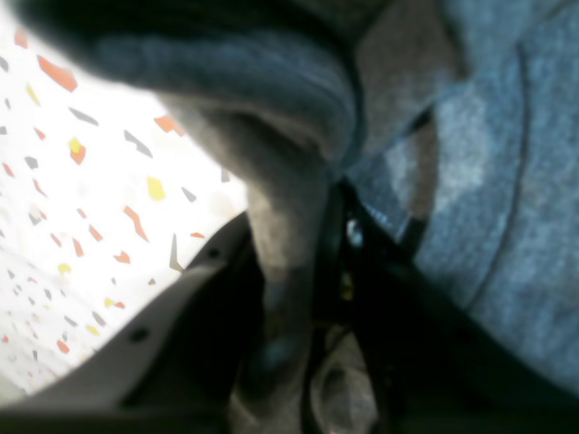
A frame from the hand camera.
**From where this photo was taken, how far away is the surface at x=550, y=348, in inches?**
Around 3.8 inches.

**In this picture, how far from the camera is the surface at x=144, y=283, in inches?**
It's about 7.0 inches away.

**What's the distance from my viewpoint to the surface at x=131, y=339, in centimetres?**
Depth: 6.1 centimetres.

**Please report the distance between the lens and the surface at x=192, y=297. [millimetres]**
Looks like 71 millimetres.

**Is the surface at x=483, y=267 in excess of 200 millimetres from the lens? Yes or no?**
No.

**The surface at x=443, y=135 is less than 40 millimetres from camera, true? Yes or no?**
No.

